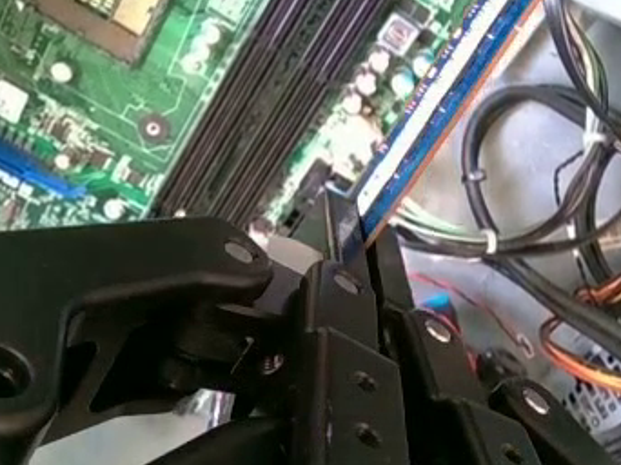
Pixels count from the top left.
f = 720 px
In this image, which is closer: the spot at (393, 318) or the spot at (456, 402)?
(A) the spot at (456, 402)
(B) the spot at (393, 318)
A
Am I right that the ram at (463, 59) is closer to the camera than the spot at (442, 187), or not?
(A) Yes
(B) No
A
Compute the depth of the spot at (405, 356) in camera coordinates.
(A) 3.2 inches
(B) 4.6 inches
B
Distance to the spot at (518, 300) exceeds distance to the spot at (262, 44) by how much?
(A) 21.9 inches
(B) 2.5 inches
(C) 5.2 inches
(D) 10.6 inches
B
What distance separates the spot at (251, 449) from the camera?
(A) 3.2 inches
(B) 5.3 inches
A
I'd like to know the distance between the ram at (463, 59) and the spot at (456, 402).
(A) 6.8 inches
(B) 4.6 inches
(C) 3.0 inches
C
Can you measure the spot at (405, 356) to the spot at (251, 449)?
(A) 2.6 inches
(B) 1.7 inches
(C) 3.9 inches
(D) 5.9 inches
B
